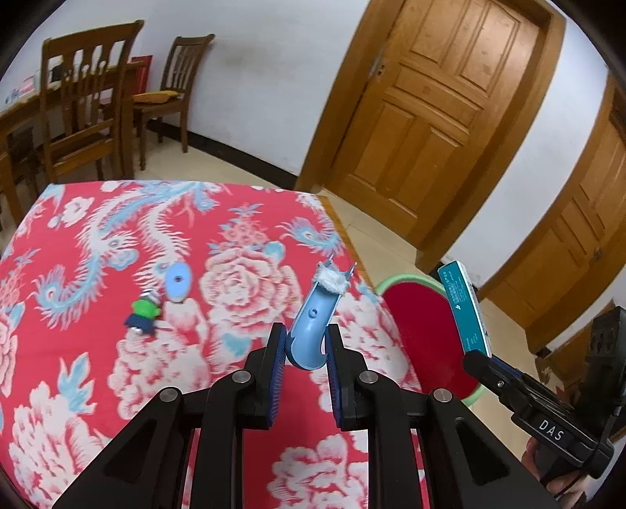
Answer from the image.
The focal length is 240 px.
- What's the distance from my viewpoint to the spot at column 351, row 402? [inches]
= 2.7
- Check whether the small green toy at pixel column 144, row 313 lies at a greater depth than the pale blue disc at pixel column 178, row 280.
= nope
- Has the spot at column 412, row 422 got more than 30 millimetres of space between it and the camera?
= yep
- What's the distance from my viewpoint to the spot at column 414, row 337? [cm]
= 47.9
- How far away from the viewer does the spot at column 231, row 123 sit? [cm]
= 134.8
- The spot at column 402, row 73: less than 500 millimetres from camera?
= nope
